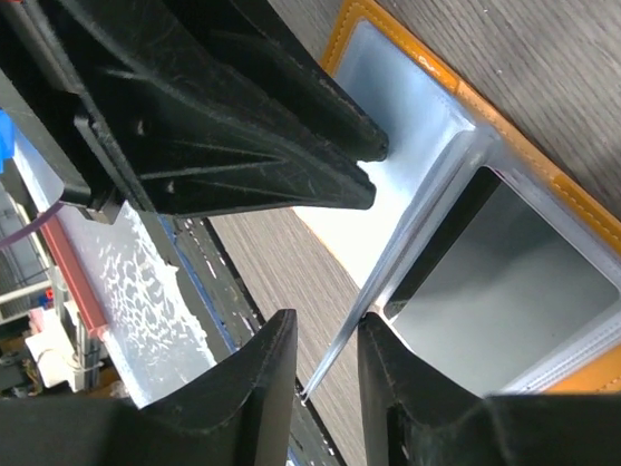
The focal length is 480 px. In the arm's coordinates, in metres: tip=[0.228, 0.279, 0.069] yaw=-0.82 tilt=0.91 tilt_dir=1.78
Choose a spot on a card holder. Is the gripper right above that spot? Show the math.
Card holder: pixel (486, 251)
Spot straight below the gripper: (441, 263)
Error right in the image ~ 0.019 m
Error up in the image ~ 0.011 m
Image right, in the arm's axes = (cos(yaw), sin(yaw)) = (cos(-0.82), sin(-0.82)) = (0.682, -0.731)
Image up, in the arm's axes = (-sin(yaw), cos(yaw)) = (0.731, 0.682)
Move = error right * image right + error up * image up = 0.019 * (0.682, -0.731) + 0.011 * (0.731, 0.682) = (0.021, -0.006) m
Target = tip + move = (0.228, 0.279) + (0.021, -0.006) = (0.249, 0.273) m
Distance to move = sqrt(0.021**2 + (-0.006)**2) = 0.022 m
Lined up (within 0.02 m)? 0.022 >= 0.02, so no
